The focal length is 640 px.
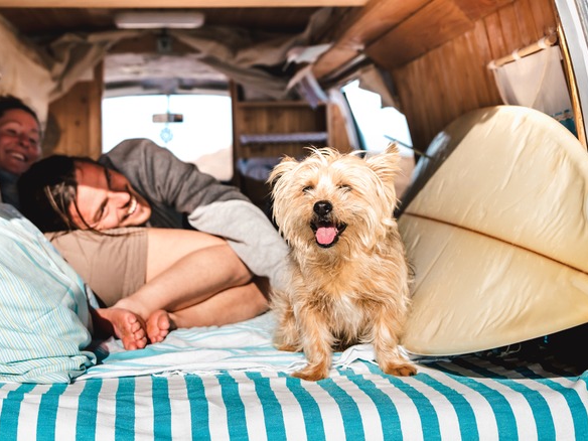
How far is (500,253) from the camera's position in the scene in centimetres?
204

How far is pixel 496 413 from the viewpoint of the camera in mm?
1776

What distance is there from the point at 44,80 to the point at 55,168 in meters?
2.27

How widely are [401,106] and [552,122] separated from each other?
2.00m

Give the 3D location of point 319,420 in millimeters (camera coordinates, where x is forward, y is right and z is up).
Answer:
(1702, 67, -527)

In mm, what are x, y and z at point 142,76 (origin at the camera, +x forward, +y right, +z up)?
(5933, -1413, 1347)

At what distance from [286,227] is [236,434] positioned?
80 cm

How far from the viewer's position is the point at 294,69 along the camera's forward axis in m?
5.42

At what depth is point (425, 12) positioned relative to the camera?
9.72 feet

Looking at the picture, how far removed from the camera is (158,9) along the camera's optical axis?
4769mm

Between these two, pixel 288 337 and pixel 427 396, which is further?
pixel 288 337

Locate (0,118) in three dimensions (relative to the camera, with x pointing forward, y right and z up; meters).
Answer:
(4.11, -1.92, 0.67)

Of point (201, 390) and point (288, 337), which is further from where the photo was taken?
point (288, 337)

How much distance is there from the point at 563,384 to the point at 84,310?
5.40 feet

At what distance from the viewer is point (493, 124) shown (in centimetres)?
255

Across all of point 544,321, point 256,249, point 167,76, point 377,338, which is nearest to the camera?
point 544,321

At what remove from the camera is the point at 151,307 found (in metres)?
2.70

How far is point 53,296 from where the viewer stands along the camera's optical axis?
6.87ft

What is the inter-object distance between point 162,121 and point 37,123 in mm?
1655

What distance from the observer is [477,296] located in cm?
200

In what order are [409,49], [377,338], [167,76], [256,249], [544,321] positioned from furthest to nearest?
[167,76], [409,49], [256,249], [377,338], [544,321]

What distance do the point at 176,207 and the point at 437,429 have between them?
6.90 ft

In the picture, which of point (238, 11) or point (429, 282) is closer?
point (429, 282)
